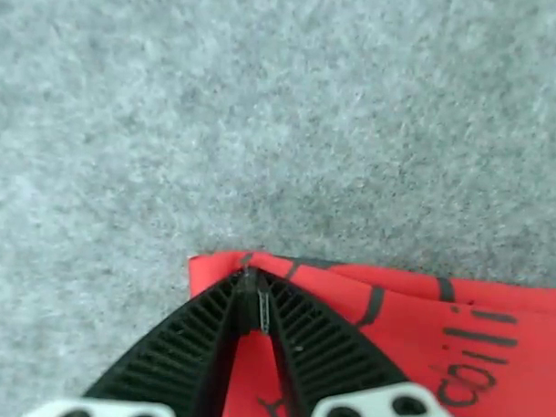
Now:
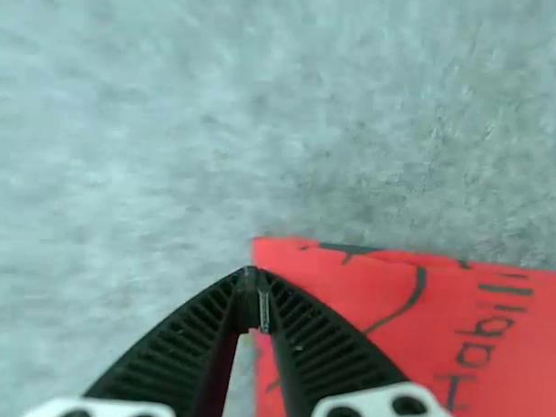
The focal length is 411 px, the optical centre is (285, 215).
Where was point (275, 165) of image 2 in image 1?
[214, 173]
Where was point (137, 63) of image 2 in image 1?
[36, 56]
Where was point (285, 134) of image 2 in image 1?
[223, 135]
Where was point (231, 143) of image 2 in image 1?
[158, 148]
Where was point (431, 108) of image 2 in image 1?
[398, 97]
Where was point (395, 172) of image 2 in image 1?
[358, 176]
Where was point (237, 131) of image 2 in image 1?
[165, 134]
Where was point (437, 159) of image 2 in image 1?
[409, 159]
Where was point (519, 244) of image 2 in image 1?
[513, 256]
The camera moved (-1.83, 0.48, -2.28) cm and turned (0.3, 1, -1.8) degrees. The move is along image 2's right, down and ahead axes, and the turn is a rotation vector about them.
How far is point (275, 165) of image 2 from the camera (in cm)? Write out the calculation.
In image 1: (214, 173)
Lens distortion: small
Without the rotation = (214, 173) rotated by (-0.3, -1, 1.8) degrees = (208, 173)
Disparity in x = 208 - 275 = -67 px
Pixels from centre = 208 - 285 = -77 px
Depth = (focal length · move right - pixels from centre · move ahead) / disparity = (411 · (-1.83) - (-77) · (-2.28)) / (-67) = (-752.13 - 175.56) / (-67) = -927.69 / (-67) = 13.8 cm
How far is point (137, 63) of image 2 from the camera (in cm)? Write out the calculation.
In image 1: (36, 56)
Lens distortion: small
Without the rotation = (36, 56) rotated by (-0.3, -1, 1.8) degrees = (32, 49)
Disparity in x = 32 - 137 = -105 px
Pixels from centre = 32 - 285 = -253 px
Depth = (focal length · move right - pixels from centre · move ahead) / disparity = (411 · (-1.83) - (-253) · (-2.28)) / (-105) = (-752.13 - 576.84) / (-105) = -1328.97 / (-105) = 12.7 cm
